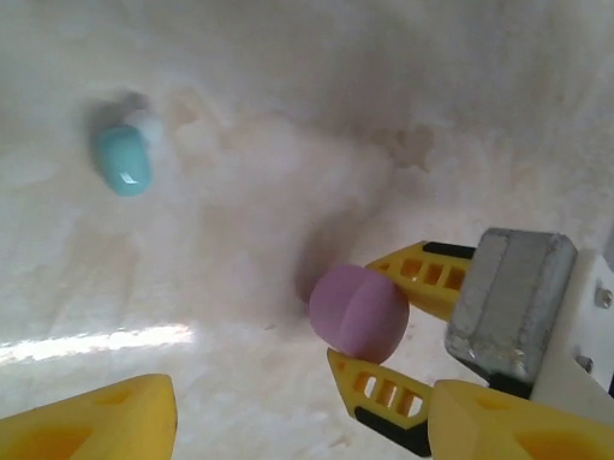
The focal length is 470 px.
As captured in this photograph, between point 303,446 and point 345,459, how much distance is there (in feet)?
0.190

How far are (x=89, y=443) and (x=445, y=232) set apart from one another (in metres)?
0.288

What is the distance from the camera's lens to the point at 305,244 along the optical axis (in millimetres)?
226

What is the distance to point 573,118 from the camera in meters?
0.442

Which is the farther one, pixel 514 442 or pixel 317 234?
pixel 317 234

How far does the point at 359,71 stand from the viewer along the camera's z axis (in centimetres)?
21.7

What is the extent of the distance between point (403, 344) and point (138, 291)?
8.34 inches

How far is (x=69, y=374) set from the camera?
0.159 meters

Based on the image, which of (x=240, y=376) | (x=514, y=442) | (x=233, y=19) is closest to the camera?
(x=514, y=442)

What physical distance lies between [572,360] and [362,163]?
141 millimetres

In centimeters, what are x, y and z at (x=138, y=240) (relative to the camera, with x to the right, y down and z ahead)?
(-5.8, 0.4, 16.3)

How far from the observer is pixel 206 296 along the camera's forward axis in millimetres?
192

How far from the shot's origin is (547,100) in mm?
384

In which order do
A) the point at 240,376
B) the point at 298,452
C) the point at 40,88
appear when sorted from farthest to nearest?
1. the point at 298,452
2. the point at 240,376
3. the point at 40,88

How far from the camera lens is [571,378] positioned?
0.390 feet

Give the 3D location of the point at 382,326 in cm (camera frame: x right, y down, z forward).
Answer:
(3.5, 4.5, 22.1)

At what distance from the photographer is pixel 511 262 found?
13.3 cm

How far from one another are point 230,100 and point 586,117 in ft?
1.407

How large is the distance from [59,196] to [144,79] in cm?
4.5

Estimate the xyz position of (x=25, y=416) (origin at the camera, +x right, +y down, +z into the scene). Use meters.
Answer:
(-0.044, 0.029, 0.073)

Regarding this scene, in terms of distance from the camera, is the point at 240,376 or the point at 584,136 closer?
the point at 240,376

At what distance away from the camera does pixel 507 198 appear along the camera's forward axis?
0.385 meters

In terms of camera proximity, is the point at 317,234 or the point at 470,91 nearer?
the point at 317,234
